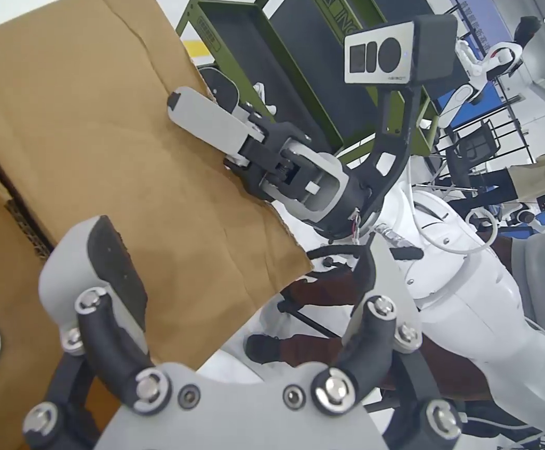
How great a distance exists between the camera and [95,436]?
6.0 cm

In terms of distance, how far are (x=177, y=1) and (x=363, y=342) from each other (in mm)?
1854

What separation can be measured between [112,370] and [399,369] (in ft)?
0.27

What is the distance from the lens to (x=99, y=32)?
0.14 meters

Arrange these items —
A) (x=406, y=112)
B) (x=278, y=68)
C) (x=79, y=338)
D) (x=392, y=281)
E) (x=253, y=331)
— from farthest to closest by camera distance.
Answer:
(x=253, y=331) > (x=278, y=68) > (x=406, y=112) > (x=392, y=281) > (x=79, y=338)

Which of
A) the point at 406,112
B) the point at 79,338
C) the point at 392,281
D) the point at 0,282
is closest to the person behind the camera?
the point at 79,338

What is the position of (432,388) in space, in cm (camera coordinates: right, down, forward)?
(4.6, 4.7, 7.3)

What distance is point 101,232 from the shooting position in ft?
0.28

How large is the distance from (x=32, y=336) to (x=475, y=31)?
206.53 inches

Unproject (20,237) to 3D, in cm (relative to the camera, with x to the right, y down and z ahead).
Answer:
(-24.6, 1.2, 20.8)

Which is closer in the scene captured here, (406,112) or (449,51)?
(449,51)

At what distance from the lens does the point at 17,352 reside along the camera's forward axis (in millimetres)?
186

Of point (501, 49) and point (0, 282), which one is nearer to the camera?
point (0, 282)

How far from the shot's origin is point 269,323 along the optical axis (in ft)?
3.74

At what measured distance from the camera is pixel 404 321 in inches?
3.37

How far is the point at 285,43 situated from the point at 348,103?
0.42 metres

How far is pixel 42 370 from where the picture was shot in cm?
19.5

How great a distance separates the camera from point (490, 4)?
3.22m

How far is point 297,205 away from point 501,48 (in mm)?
3315

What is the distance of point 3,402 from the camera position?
6.71 inches

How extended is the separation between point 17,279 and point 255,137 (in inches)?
10.10

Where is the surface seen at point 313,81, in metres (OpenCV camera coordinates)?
(0.185, -0.640, 1.112)

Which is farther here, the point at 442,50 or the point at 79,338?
the point at 442,50
